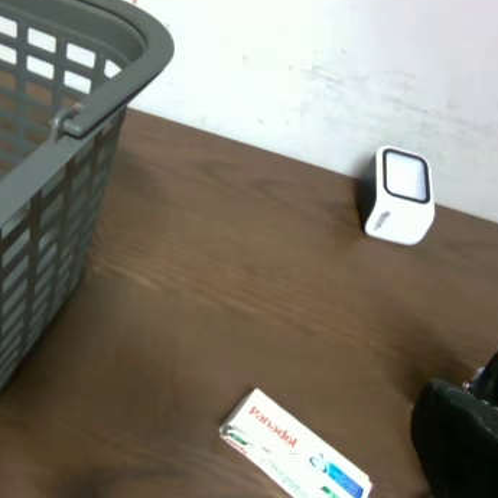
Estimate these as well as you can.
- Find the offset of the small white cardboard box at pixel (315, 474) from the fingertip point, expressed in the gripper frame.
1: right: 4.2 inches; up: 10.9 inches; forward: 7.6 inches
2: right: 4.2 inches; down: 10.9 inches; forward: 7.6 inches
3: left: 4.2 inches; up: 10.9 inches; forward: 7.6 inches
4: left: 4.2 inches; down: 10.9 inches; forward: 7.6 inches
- 2: right: 4.2 inches; down: 10.9 inches; forward: 7.6 inches
